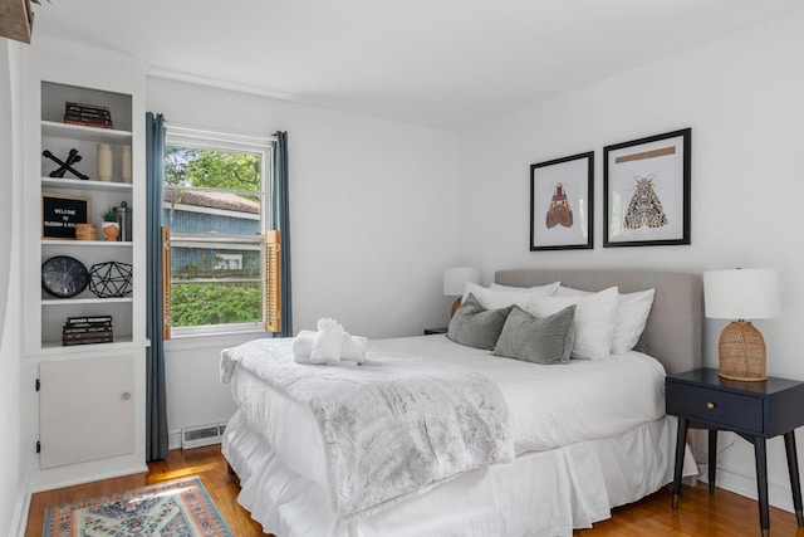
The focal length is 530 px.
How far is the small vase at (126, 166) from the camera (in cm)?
345.9
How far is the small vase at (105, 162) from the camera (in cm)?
342.3
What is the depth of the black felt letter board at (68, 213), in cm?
333.8
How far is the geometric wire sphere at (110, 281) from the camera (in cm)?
354.9
